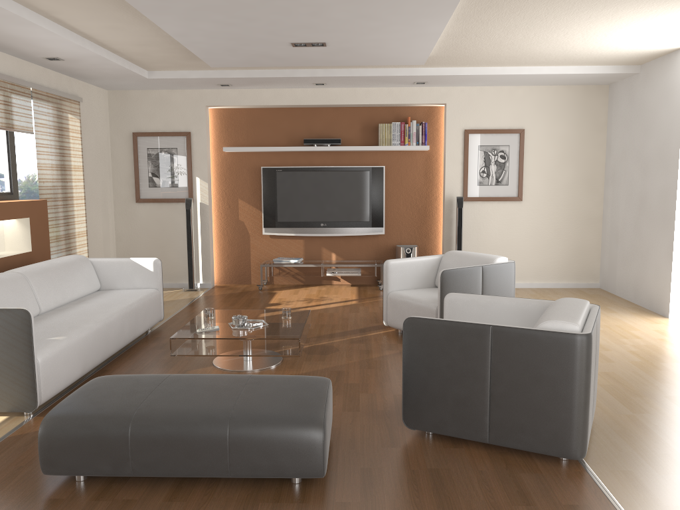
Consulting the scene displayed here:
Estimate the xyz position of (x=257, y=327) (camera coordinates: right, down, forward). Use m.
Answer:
(-0.60, 0.53, 4.30)

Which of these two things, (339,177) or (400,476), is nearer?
(400,476)

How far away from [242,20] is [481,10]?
68.4 inches

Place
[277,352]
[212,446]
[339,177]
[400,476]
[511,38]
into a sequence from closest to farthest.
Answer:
[212,446] < [400,476] < [277,352] < [511,38] < [339,177]

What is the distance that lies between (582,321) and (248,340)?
2.45 meters

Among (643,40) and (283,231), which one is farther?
(283,231)

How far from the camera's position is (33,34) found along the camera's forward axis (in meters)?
4.60

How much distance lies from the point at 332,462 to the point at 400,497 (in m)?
0.44

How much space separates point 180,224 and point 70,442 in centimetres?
519

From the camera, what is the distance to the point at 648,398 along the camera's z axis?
12.1 ft

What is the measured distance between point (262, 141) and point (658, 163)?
4.59 m

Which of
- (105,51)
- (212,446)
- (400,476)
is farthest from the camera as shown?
(105,51)

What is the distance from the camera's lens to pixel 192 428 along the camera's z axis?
2.57 meters

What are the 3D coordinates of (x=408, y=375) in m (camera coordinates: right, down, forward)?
(0.36, 0.64, 3.10)

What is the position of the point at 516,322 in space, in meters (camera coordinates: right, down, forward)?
(1.05, 0.40, 3.51)

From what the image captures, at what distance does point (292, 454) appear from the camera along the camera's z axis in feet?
8.40

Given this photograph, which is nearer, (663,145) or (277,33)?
(277,33)

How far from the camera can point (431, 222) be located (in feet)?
25.3

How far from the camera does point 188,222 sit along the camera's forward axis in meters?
7.32

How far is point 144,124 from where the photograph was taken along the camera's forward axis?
7.42 meters

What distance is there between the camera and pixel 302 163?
767 cm

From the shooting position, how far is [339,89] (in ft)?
23.9

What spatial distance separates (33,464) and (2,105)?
359cm
